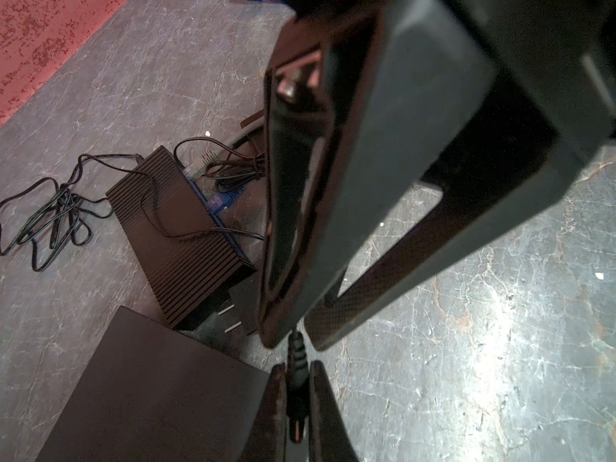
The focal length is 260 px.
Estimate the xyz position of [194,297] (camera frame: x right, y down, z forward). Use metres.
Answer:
(-0.081, 0.044, 0.183)

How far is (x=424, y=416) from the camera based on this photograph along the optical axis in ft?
0.56

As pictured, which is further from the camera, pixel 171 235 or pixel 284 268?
pixel 171 235

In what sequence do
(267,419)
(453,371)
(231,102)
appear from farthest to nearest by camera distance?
1. (231,102)
2. (453,371)
3. (267,419)

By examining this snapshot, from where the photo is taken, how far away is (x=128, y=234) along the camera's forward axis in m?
0.21

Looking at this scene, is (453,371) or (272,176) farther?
(453,371)

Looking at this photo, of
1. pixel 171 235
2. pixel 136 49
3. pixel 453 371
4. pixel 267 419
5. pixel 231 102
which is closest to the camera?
pixel 267 419

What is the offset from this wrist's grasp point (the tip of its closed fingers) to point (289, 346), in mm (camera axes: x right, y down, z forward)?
(-1, -15, -10)

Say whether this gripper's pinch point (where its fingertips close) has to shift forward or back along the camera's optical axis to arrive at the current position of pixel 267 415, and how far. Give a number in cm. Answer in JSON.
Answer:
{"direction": "back", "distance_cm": 2.5}

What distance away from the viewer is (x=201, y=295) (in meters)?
0.18

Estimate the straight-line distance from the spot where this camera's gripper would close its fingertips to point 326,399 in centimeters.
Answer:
2.3

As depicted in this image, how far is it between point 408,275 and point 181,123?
0.30 meters

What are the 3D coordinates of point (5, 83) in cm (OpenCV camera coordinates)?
(-40.8, -18.6, 33.0)

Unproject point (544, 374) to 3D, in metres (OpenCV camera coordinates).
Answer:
(0.150, 0.085, 0.174)

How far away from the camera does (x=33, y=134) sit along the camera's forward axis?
30.8 cm

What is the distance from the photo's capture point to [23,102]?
1.152 ft

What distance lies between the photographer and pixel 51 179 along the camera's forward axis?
0.28 meters

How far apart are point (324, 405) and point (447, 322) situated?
0.495ft

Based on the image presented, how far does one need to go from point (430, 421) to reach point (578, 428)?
0.272 ft

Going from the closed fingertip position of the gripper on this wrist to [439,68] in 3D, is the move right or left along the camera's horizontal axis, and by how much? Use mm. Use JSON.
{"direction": "right", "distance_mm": 26}

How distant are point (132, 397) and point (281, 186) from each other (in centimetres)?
17.8

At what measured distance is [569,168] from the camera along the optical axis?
0.06 metres

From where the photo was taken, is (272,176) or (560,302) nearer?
(272,176)

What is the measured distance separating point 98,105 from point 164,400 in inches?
13.37

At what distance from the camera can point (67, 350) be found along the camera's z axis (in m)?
0.21

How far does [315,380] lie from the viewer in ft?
0.27

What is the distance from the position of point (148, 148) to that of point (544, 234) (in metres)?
0.38
